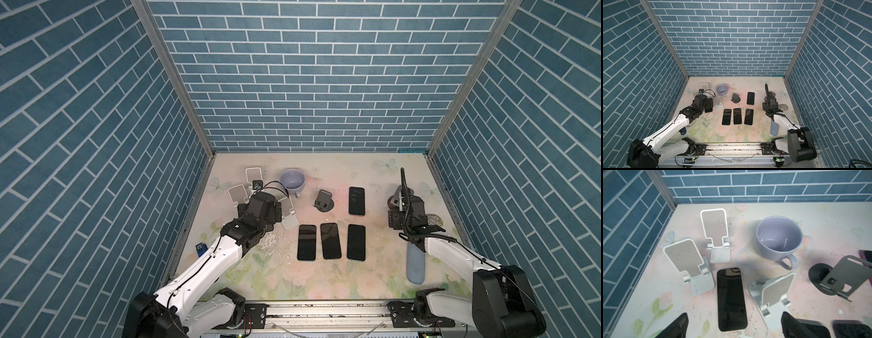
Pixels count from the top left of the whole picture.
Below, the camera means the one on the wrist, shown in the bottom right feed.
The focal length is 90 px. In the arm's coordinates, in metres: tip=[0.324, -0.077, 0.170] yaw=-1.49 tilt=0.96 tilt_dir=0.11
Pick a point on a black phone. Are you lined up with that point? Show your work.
Black phone: pixel (731, 299)
Going straight down, the gripper lands at: (735, 316)
Offset right in the picture ≈ -0.012 m
Offset up in the picture ≈ 0.037 m
Picture right, in the arm's axes = (cos(yaw), sin(yaw)) = (cos(-1.49), sin(-1.49)) = (0.081, -0.997)
Picture up, in the arm's axes = (-sin(yaw), cos(yaw)) = (0.997, 0.081)
Move = offset right · picture right + offset up · picture up = -0.012 · (0.081, -0.997) + 0.037 · (0.997, 0.081) = (0.036, 0.015) m
New position = tip + move = (0.324, -0.077) + (0.036, 0.015) = (0.360, -0.062) m
Distance to move = √(0.036² + 0.015²) = 0.039 m
Lined up (within 0.02 m)? 0.039 ≥ 0.02, so no
